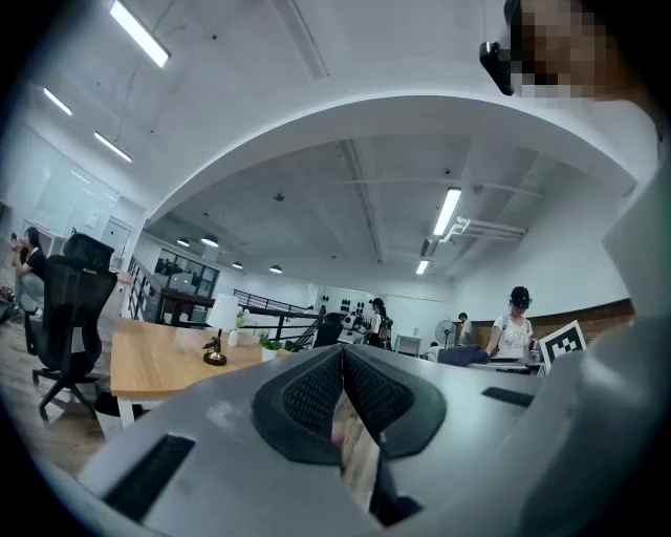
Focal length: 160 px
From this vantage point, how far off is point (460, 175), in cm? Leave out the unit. 179.7
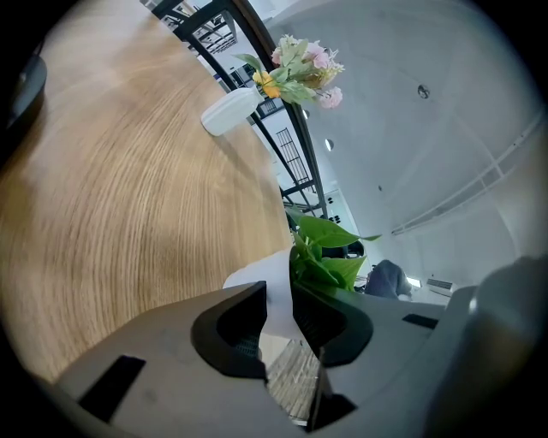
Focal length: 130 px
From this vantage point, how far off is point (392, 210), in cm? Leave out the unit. 359.6
